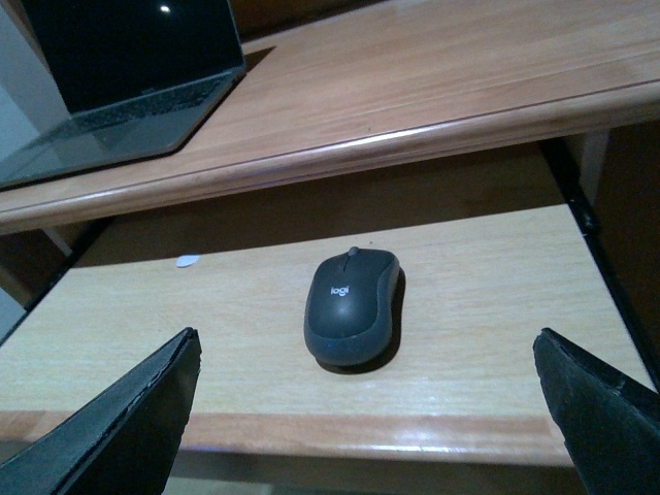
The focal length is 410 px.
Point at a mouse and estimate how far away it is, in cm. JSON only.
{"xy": [352, 305], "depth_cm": 23.5}
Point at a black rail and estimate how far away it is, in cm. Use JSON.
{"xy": [582, 223], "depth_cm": 27.8}
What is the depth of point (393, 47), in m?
0.451
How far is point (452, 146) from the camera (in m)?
0.271
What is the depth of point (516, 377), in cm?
21.1
